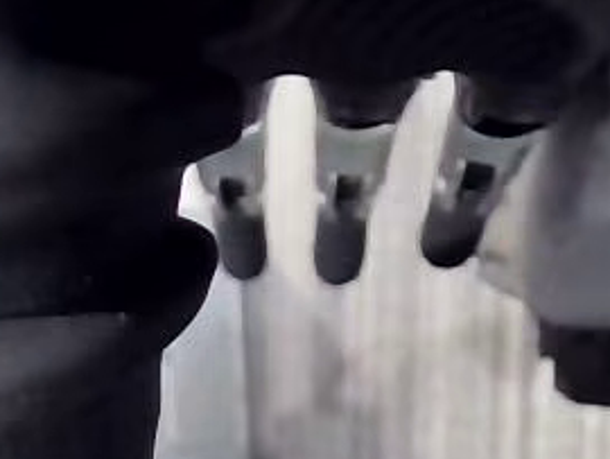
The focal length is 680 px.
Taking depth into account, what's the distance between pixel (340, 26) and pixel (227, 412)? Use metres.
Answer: 0.480 m
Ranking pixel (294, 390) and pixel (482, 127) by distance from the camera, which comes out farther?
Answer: Pixel (294, 390)
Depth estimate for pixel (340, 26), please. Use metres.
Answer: 0.077 m
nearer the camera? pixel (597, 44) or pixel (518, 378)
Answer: Pixel (597, 44)
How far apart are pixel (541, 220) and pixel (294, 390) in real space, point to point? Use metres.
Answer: 0.438 m
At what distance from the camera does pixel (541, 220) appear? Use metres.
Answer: 0.179 m
